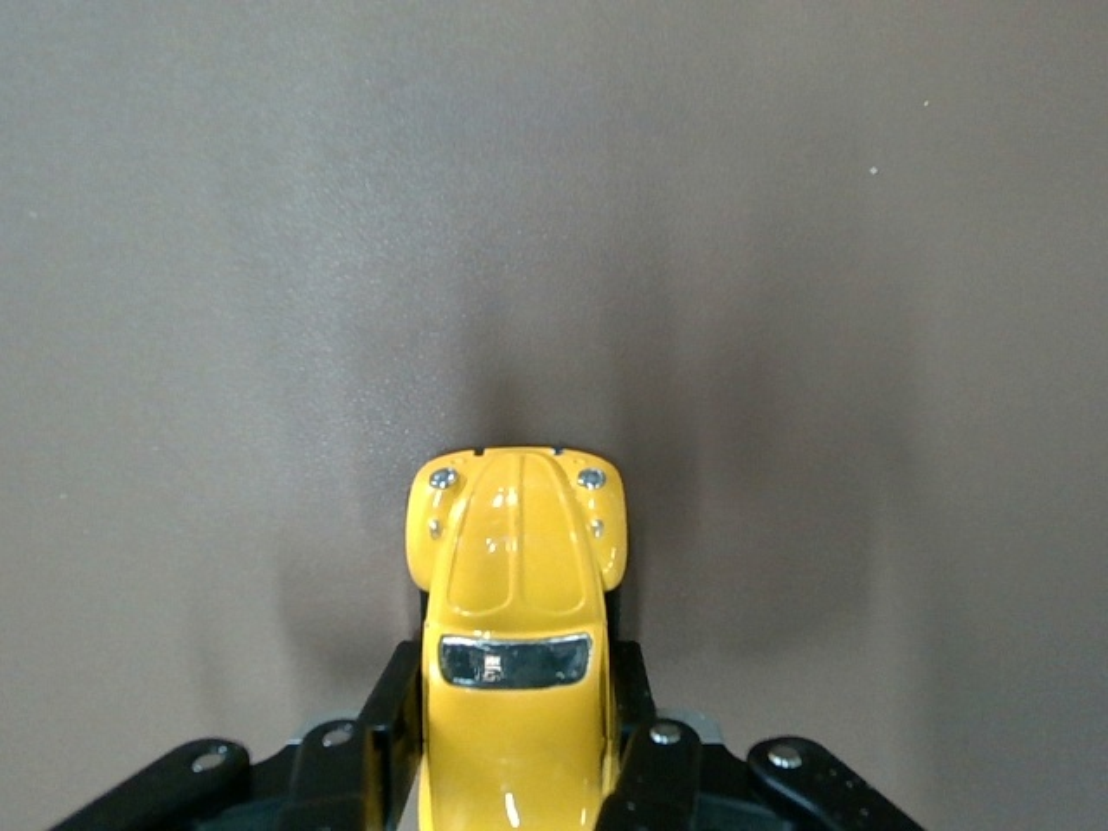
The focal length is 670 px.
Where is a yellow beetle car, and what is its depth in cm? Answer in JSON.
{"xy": [516, 528], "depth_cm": 13.6}
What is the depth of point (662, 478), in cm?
15.6
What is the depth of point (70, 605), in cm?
15.2
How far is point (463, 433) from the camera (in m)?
0.152
